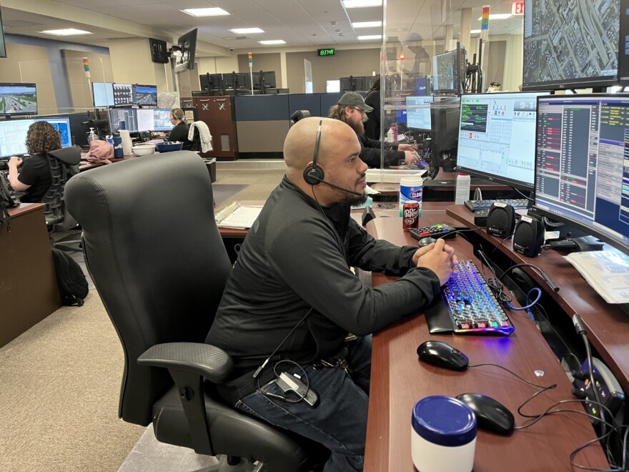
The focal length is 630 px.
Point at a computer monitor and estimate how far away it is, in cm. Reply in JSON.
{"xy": [499, 137], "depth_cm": 234.0}
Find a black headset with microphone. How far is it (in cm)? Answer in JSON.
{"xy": [317, 170], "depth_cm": 180.9}
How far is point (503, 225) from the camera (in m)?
2.106
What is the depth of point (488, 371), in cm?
154.6
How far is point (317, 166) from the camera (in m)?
1.811
